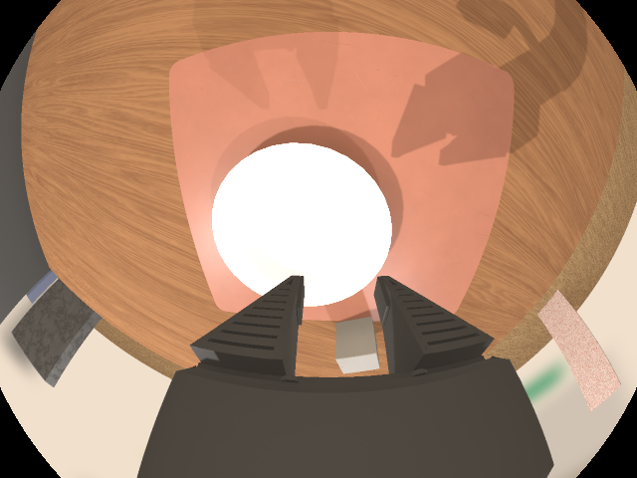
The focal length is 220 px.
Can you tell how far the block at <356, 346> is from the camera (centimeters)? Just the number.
21.9
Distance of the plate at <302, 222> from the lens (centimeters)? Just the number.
19.1
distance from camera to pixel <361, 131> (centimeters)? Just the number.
15.4
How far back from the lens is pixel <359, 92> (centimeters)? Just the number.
13.9
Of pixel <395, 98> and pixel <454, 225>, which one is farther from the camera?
pixel <454, 225>
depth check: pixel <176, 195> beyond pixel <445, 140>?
yes
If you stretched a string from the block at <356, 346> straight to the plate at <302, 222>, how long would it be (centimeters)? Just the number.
14.7
